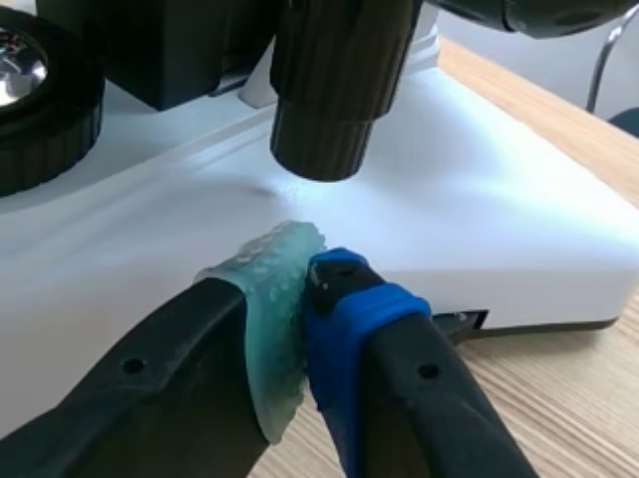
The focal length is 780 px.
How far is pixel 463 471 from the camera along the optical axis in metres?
0.072

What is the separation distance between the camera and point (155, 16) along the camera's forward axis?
175 mm

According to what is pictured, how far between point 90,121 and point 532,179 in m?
0.136

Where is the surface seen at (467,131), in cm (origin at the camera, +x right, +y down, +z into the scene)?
(4.7, -3.4, 24.4)

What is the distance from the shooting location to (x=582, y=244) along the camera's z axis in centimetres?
23.4

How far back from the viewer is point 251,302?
0.361 ft

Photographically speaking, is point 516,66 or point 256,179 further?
point 516,66

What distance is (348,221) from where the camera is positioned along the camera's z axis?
0.665 ft

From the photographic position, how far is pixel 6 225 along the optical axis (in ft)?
0.506

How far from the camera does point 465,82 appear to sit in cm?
39.4

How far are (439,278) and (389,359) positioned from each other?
0.415 ft

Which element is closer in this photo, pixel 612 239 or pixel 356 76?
pixel 356 76

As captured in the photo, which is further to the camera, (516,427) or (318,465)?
(516,427)

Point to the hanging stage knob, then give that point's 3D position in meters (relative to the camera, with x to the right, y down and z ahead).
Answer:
(326, 88), at (0.002, -0.029, 0.154)

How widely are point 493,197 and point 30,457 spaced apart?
178mm

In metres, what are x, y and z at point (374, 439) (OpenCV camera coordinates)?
(0.007, 0.025, 0.098)

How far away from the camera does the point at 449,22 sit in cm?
113.0
